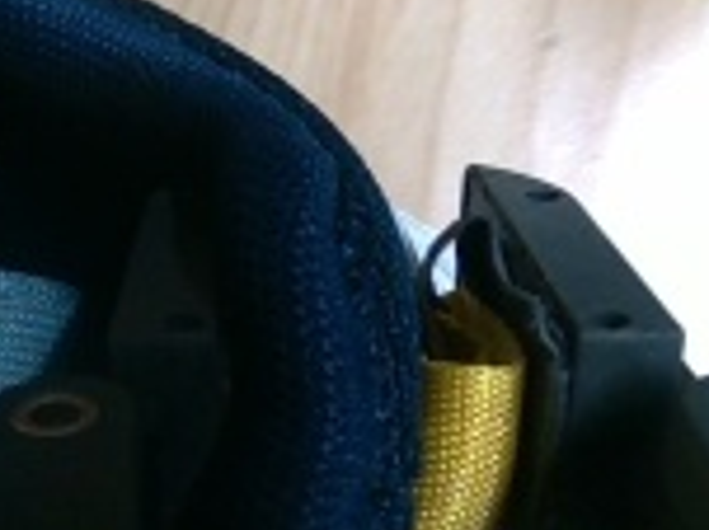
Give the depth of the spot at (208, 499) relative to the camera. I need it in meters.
Looks like 0.081 meters.

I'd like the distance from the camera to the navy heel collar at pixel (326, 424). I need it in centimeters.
Somewhere near 7.9 centimeters.

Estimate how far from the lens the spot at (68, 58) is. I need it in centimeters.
Its depth is about 9.9 centimeters.

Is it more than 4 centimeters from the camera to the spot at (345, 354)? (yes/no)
Yes

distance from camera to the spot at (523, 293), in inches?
I'd estimate 3.6 inches.

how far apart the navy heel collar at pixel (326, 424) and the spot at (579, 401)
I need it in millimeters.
Close to 21 millimeters.

